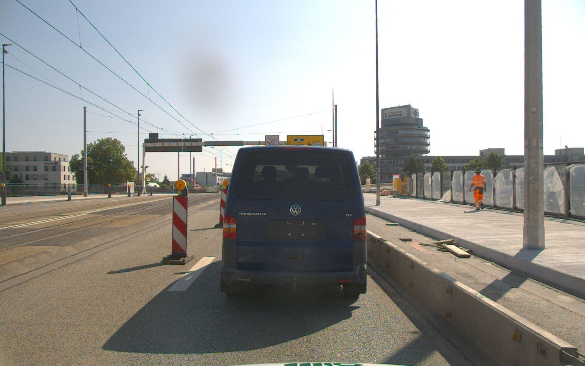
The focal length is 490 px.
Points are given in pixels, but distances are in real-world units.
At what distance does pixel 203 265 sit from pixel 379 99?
2146 centimetres

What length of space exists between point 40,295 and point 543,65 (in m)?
10.1

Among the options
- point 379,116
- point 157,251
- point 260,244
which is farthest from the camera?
point 379,116

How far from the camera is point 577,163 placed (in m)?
16.5

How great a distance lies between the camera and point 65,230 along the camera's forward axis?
13.1 metres

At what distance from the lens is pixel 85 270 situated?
8.17m

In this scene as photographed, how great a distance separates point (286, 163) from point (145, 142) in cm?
7642

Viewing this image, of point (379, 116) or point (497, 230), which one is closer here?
point (497, 230)

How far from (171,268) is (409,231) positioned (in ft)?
31.3

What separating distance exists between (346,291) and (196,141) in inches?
2915

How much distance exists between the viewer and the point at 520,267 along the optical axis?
30.6 ft

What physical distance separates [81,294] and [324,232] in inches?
134

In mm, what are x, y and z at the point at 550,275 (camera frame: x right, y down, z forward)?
(4252, 1531, 8252)

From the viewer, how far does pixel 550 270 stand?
27.2 ft

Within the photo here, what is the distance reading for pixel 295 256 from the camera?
225 inches

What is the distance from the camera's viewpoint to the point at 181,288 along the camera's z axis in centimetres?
699

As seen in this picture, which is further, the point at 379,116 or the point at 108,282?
the point at 379,116

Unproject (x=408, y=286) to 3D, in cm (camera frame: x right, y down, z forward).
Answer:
(157, 144, 698)

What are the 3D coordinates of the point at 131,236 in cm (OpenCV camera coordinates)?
(-441, 143, 1310)

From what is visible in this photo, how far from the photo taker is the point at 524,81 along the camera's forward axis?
1022cm

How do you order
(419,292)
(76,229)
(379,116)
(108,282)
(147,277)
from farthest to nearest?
(379,116)
(76,229)
(147,277)
(108,282)
(419,292)

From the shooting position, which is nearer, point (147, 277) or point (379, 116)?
point (147, 277)

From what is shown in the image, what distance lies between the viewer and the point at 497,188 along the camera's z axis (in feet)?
74.6
